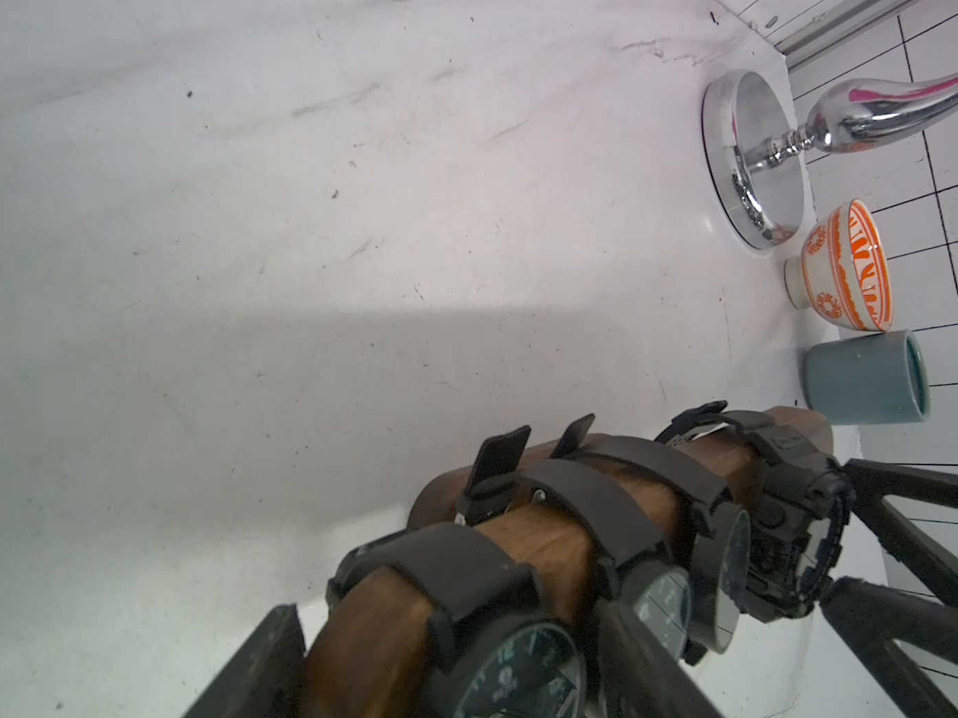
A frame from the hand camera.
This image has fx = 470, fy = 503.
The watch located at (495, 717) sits 0.02 m from the gripper's fingertips.
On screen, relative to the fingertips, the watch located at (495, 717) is lower.
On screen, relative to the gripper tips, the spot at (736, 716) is lower.
